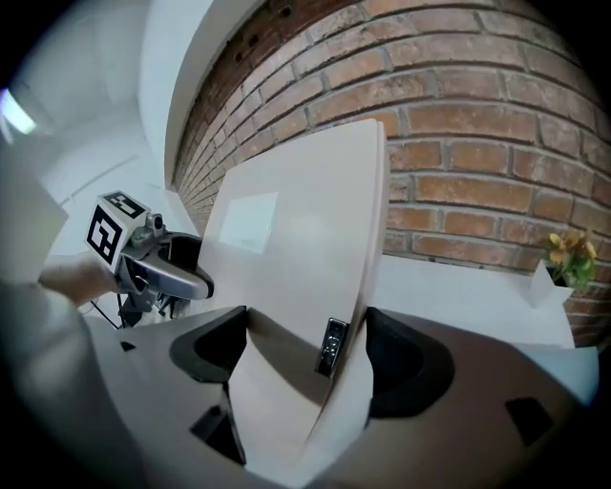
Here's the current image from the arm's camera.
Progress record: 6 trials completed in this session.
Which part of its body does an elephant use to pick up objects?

Its trunk

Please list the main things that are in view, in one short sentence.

In view are a brick wall, a white panel, a plant in a white pot, and a gripper device with black-and-white markers.

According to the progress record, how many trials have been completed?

6 trials

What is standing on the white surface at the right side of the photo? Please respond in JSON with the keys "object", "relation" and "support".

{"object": "potted plant", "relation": "on", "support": "white surface"}

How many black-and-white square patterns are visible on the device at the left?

Two patterns.

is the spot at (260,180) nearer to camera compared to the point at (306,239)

no

